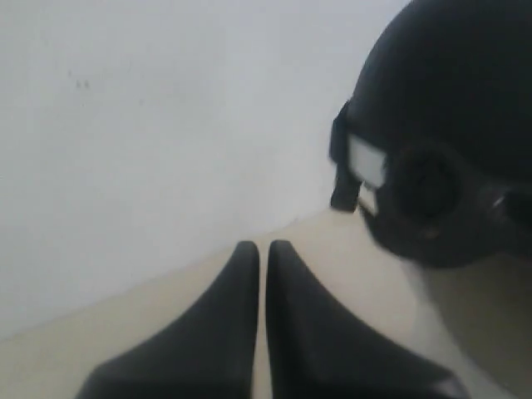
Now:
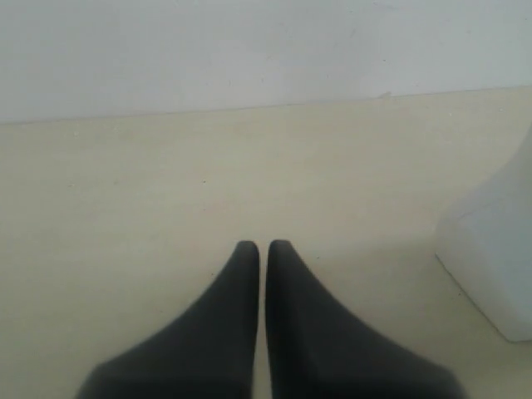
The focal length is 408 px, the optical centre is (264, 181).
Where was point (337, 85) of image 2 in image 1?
[253, 227]
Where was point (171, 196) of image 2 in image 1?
out of view
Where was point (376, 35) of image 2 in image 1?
[275, 178]
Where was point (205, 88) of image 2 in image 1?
[126, 269]
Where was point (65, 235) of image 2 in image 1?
out of view
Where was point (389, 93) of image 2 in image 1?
[300, 219]
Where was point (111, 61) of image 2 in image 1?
[21, 277]
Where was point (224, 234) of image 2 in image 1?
out of view
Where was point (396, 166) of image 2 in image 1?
hidden
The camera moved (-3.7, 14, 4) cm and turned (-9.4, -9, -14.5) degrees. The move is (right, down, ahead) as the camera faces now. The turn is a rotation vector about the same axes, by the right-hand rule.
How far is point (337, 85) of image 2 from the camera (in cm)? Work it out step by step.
Same point in image 1: (253, 227)
Lens distortion: small
With the camera's turn undone = (253, 227) rotated by (9.4, 9, 14.5) degrees = (314, 164)
Shift in y = 164 - 85 = 79 px
Pixels from centre = 164 - 181 = -17 px
Depth = (focal length * move down - pixels from centre * move ahead) / shift = (408 * 14 - (-17) * 4) / 79 = (5712 - (-68)) / 79 = 5780 / 79 = 73.2 cm
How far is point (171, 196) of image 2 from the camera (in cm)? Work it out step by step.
Same point in image 1: out of view, so can't triangulate
Estimated depth ~ 48.6 cm
